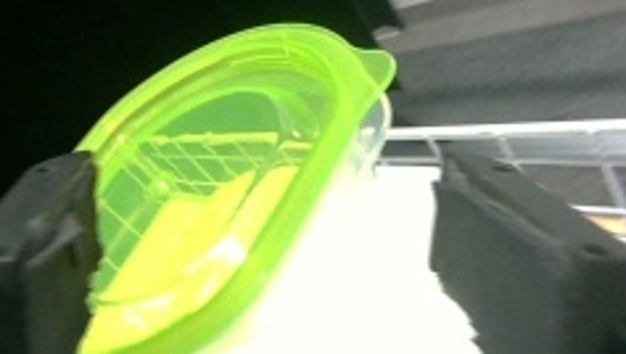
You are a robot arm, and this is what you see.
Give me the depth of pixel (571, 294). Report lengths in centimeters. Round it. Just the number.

7

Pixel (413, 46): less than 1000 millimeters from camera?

Nope

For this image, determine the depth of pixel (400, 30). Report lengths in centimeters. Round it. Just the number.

200

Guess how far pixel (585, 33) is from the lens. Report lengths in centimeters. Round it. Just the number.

158

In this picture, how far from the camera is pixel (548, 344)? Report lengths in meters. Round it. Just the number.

0.07

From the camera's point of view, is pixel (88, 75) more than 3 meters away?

Nope

